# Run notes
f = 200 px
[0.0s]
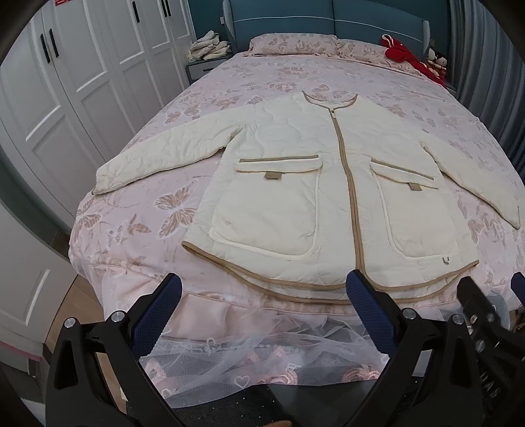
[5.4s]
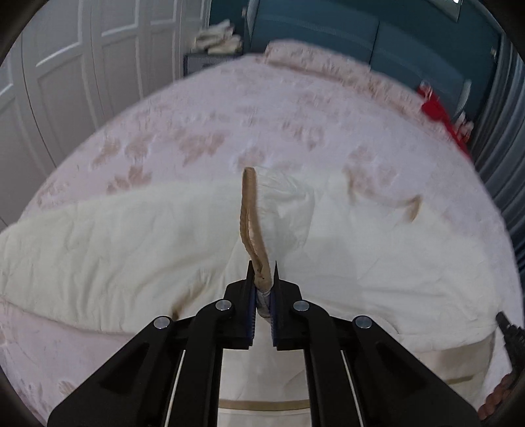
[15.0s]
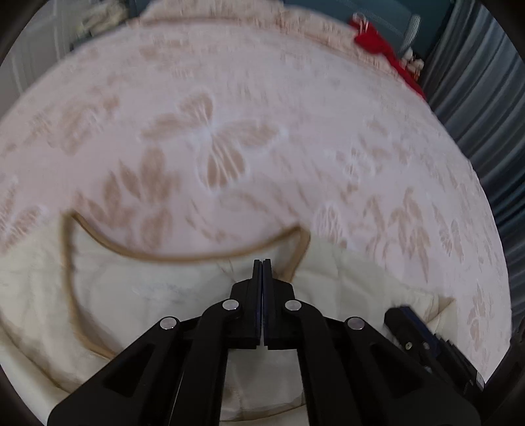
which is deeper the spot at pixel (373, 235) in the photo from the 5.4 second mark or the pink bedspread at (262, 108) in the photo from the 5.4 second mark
the pink bedspread at (262, 108) in the photo from the 5.4 second mark
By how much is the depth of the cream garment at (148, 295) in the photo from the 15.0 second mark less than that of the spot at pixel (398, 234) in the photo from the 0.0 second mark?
14.1 centimeters
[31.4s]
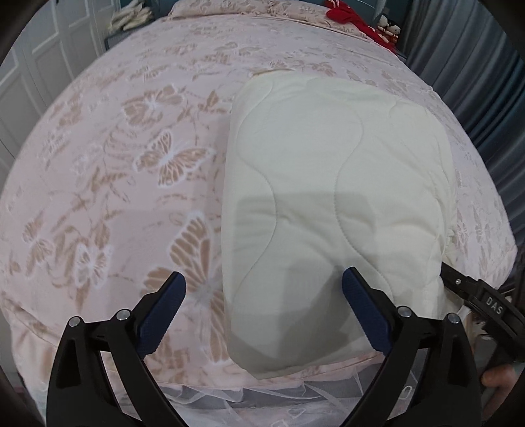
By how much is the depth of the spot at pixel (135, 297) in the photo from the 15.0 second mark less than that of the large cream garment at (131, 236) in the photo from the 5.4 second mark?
8.7 centimeters
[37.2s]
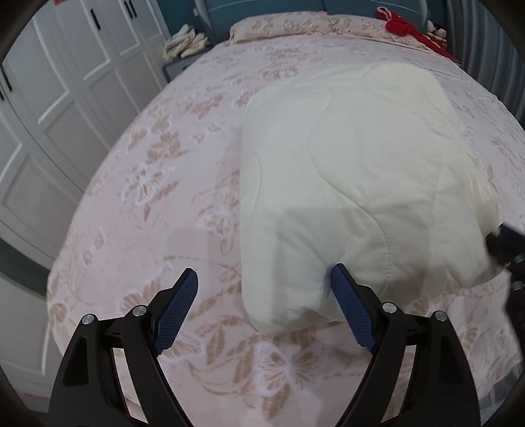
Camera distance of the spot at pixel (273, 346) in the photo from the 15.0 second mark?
roughly 6.4 centimeters
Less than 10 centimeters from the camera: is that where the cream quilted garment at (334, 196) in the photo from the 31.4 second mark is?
nope
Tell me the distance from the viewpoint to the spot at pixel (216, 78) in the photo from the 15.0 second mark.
roughly 25.3 centimeters
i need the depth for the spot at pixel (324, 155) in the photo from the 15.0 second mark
roughly 21.3 centimeters
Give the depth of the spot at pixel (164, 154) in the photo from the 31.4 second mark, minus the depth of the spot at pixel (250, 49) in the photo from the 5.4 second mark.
-89.1 centimeters
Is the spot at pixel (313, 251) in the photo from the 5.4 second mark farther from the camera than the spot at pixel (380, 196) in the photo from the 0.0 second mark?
nope
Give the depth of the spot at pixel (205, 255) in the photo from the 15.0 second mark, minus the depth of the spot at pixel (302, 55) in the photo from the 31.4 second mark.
-33.9 centimeters
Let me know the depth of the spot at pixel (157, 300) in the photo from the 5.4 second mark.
roughly 15.9 centimeters
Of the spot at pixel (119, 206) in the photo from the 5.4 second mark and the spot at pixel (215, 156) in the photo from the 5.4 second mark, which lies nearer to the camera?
the spot at pixel (119, 206) in the photo from the 5.4 second mark
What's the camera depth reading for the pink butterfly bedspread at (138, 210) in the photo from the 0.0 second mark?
roughly 35.8 centimeters
